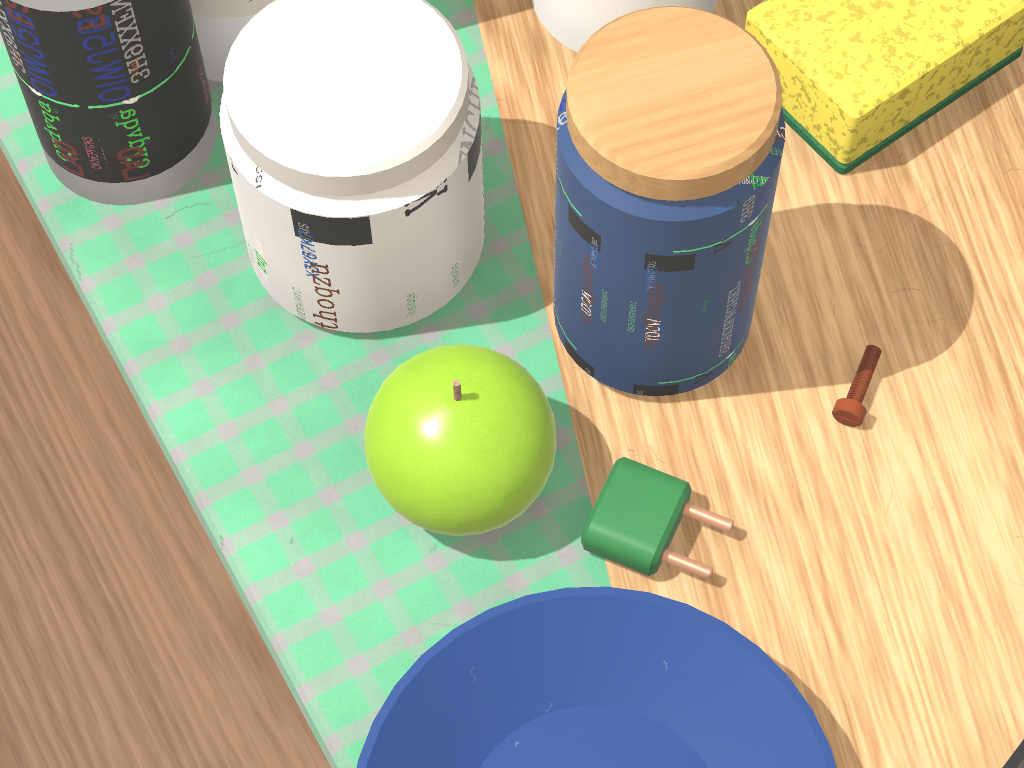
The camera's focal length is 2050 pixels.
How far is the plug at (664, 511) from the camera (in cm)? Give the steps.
Real size: about 3.5 cm
Edges: (640, 571), (678, 478)
Apparent size = sqrt((678 - 640)^2 + (571 - 478)^2) = 100 px
Depth = focal length * real size / apparent size = 2050 * 3.5 / 100 = 71.8 cm
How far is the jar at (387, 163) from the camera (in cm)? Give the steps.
Real size: about 8.5 cm
Edges: (230, 170), (482, 160)
Apparent size = sqrt((482 - 230)^2 + (170 - 160)^2) = 252 px
Depth = focal length * real size / apparent size = 2050 * 8.5 / 252 = 69.1 cm
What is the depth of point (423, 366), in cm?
67.3
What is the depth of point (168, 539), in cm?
136.9
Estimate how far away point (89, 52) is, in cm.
69.0
